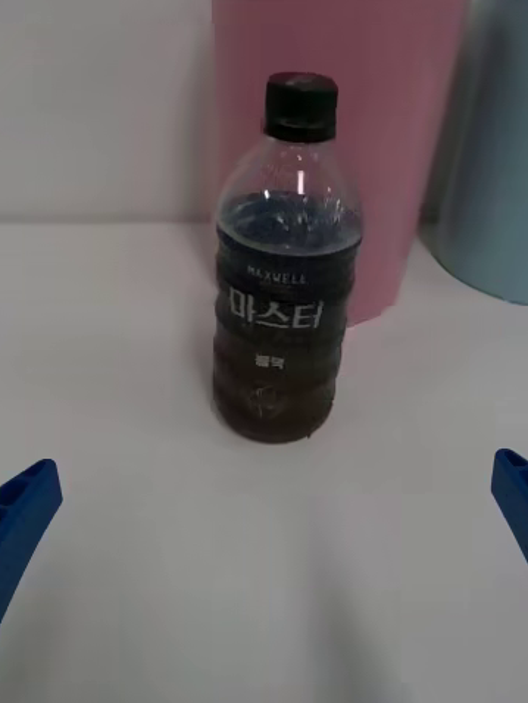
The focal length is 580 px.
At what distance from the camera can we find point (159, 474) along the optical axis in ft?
0.969

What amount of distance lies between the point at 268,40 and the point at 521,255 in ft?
0.831

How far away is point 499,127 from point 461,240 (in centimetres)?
9.6

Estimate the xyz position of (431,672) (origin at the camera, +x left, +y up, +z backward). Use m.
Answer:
(-0.063, -0.121, -0.223)

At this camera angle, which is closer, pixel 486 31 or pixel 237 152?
pixel 237 152

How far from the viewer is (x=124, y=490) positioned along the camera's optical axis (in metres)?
0.286

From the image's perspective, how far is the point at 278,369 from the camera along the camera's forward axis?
0.922ft

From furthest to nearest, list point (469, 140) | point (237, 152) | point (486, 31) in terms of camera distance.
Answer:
point (469, 140)
point (486, 31)
point (237, 152)

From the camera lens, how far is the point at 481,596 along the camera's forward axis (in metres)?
0.250

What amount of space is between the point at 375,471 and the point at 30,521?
0.203 m

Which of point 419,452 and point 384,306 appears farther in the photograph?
point 384,306

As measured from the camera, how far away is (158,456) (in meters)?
0.305

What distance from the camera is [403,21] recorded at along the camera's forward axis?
28.4 centimetres

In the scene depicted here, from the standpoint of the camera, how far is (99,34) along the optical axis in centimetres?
43.0

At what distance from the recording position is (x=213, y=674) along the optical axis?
220 mm

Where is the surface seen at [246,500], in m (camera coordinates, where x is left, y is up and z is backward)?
(0.008, -0.072, -0.285)

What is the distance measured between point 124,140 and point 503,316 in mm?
342

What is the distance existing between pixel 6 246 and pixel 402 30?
35.3 cm

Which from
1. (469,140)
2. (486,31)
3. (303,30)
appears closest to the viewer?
(303,30)

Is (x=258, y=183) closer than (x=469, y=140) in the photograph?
Yes

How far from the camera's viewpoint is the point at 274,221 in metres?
0.239

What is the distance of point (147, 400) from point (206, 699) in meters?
0.165

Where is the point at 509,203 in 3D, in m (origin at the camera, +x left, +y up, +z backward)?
(-0.182, 0.110, -0.415)
